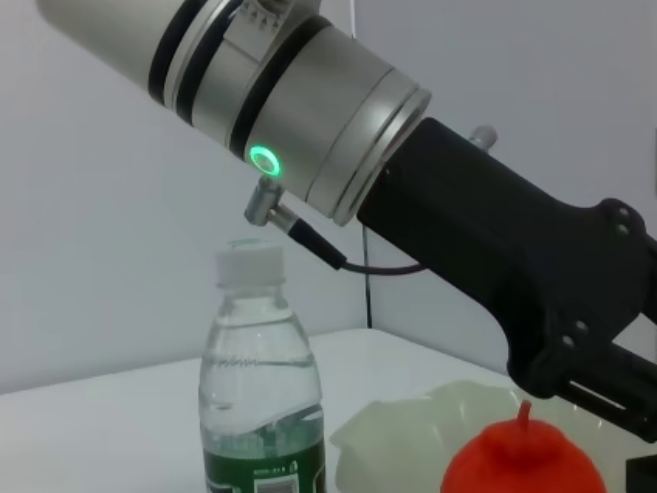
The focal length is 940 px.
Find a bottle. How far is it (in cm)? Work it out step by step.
Position in the image: (259, 379)
Edge pixels: (201, 435), (322, 425)
Size in pixels = √((322 − 201)² + (435 − 425)²) = 121 px
True size ≈ 5.7 cm
Depth = focal length × true size / size in pixels = 940 × 5.7 / 121 = 44.3 cm
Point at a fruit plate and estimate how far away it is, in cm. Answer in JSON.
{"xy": [397, 445], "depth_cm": 55.5}
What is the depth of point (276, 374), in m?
0.433
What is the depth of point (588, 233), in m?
0.311
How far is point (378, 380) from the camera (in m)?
0.820
